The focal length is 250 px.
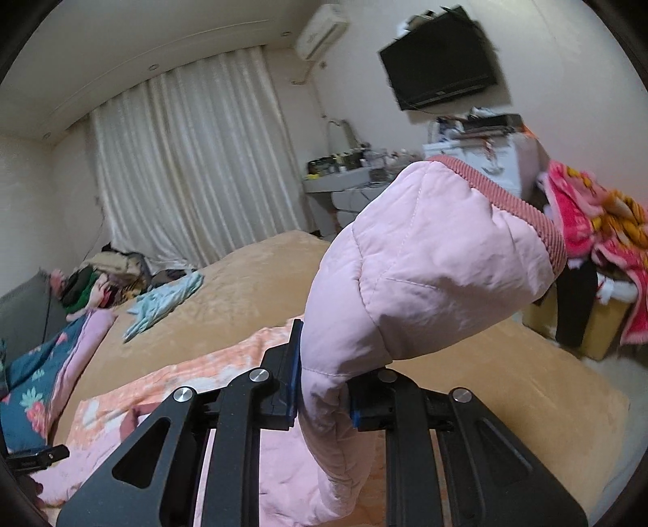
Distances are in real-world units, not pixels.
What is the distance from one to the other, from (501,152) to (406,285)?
41.40 inches

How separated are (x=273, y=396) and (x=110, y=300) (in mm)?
2223

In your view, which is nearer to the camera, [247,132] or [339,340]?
[339,340]

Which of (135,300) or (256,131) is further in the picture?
(256,131)

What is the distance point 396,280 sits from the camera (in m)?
0.07

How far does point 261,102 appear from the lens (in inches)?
88.78

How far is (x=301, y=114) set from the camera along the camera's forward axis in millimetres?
2529

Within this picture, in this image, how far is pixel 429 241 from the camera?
0.07 meters

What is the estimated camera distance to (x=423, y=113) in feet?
4.33

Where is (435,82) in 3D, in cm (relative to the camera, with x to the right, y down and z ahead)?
(63.6, -103.5, 101.2)

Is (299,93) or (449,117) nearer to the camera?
(449,117)

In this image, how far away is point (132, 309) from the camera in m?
1.18

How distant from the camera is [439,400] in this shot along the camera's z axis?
0.07 meters

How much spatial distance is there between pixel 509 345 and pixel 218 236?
2.65 meters

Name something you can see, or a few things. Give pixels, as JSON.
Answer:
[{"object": "striped red cuff", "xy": [523, 207]}]

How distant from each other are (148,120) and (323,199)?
7.334 ft

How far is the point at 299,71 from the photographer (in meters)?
2.34

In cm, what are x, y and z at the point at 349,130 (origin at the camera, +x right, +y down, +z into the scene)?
(25.8, -132.5, 217.8)
